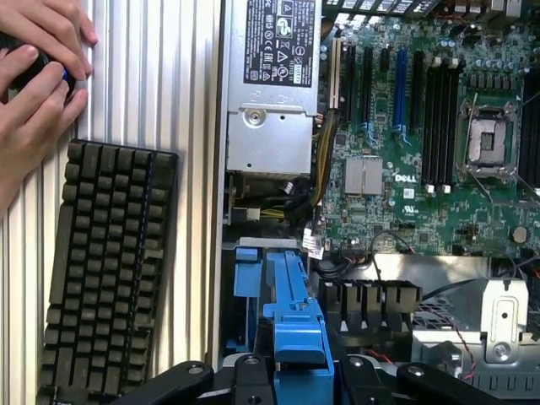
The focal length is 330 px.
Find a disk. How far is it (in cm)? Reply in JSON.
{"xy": [295, 324], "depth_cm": 11.5}
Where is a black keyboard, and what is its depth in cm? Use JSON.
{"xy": [105, 270], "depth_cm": 38.4}
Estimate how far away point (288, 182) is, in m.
0.399
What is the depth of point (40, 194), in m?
0.405
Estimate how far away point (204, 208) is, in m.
0.412
